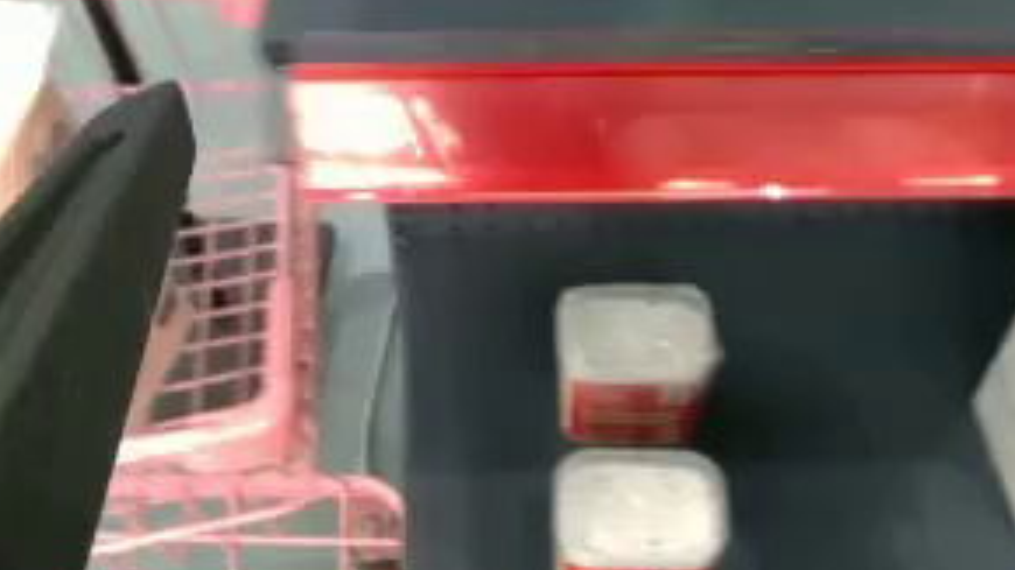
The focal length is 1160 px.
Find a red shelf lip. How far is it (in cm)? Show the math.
Pixel: (803, 127)
Edge pixels: (981, 60), (982, 196)
Apparent size = √((982 − 981)² + (196 − 60)²) = 136 px
True size ≈ 4.0 cm
Distance from the camera = focal length × true size / apparent size = 1160 × 4.0 / 136 = 34.1 cm
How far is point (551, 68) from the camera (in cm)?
31.9
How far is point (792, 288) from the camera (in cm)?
79.6
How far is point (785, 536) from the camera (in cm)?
67.3
